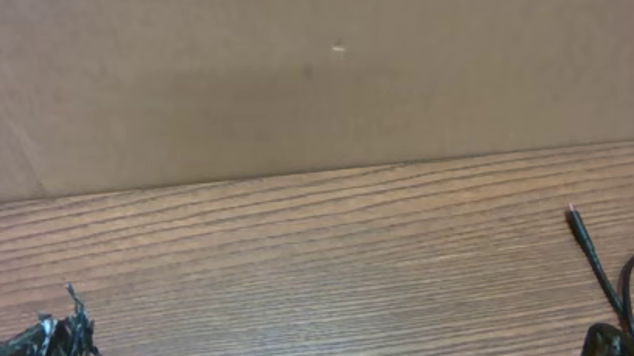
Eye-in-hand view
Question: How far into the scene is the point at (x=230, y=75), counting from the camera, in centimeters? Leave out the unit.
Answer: 30.3

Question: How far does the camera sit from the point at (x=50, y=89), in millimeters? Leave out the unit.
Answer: 289

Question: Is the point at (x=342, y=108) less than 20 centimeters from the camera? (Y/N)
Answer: N

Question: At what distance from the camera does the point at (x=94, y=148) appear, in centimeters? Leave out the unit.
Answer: 32.9

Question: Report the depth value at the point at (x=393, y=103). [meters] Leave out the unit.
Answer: 0.345

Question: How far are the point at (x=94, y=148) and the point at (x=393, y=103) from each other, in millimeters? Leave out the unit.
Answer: 200

